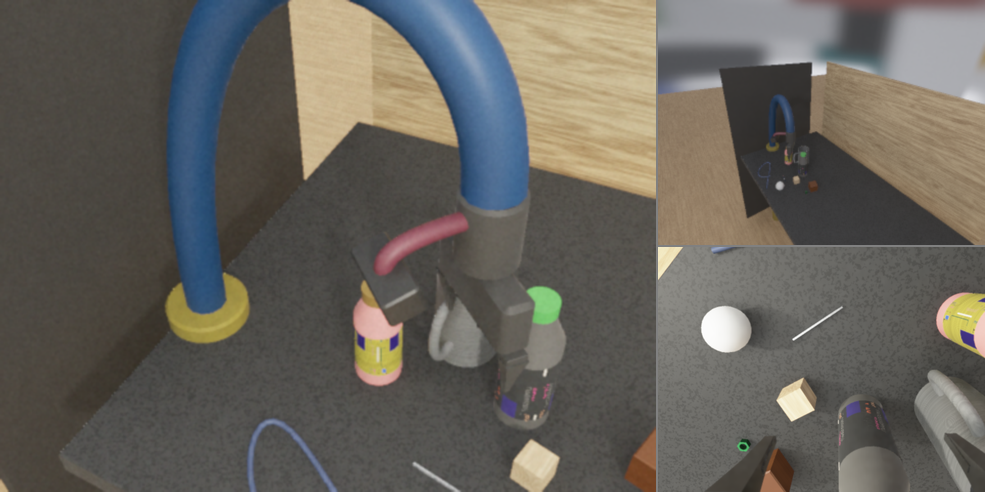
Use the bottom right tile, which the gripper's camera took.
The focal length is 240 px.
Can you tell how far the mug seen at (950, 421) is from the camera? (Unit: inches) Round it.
8 inches.
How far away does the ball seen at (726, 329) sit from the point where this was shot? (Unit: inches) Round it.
8 inches.
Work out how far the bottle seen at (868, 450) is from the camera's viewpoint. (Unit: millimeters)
177 millimeters.
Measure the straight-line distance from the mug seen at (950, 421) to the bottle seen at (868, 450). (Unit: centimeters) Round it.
8 centimeters.
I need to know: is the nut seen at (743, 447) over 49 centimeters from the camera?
No.
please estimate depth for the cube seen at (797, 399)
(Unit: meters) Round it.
0.24 meters.
